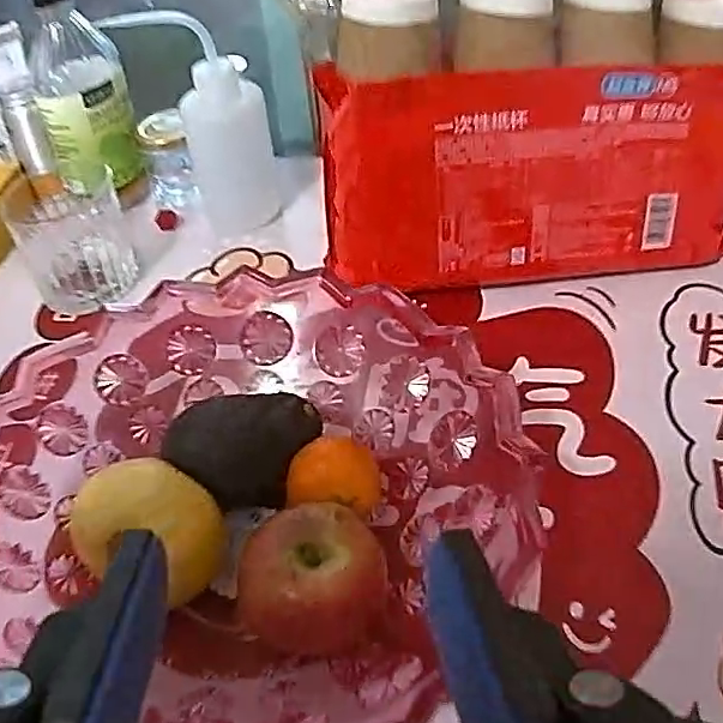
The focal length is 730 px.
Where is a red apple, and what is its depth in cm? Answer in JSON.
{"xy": [309, 589], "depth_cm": 27.8}
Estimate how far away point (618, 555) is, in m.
0.33
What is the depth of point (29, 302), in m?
0.53
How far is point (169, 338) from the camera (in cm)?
40.4
